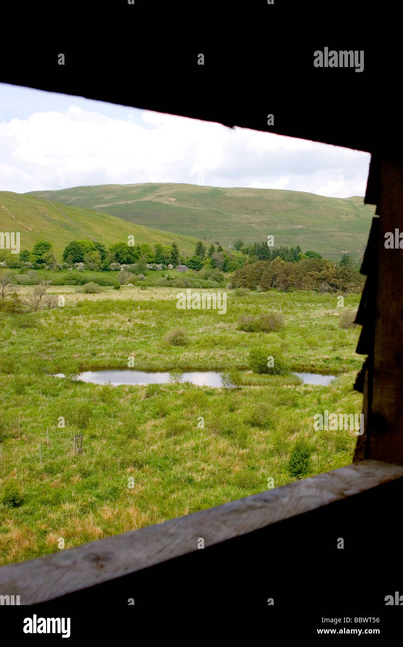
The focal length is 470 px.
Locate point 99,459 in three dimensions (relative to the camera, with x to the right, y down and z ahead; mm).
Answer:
(-3431, 4556, 15625)

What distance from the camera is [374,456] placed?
1719mm

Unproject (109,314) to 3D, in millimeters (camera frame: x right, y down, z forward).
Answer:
(-9004, -885, 45344)

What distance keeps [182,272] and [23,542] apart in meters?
58.9

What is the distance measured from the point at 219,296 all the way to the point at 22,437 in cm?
3824

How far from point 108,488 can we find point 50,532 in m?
2.72

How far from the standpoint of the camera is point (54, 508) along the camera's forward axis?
476 inches

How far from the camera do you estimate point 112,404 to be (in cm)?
2144

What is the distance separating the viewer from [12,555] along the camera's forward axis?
979 centimetres

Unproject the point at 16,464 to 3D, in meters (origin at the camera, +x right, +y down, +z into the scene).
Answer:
(-5.85, 4.45, 14.70)

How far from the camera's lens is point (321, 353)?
3253cm

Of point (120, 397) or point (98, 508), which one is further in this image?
point (120, 397)

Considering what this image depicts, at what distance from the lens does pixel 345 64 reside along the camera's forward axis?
1.22m

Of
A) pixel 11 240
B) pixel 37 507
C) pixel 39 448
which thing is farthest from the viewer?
pixel 11 240

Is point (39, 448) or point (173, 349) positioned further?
point (173, 349)

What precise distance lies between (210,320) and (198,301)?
218 inches

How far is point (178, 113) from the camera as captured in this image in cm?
121

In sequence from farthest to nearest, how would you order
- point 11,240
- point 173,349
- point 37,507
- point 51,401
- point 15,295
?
point 11,240 > point 15,295 > point 173,349 > point 51,401 > point 37,507

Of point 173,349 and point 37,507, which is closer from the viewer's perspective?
point 37,507

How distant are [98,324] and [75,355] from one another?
387 inches

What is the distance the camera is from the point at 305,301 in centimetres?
5397

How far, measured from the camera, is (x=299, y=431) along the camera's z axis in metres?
17.4

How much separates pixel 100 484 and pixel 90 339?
24.7 meters
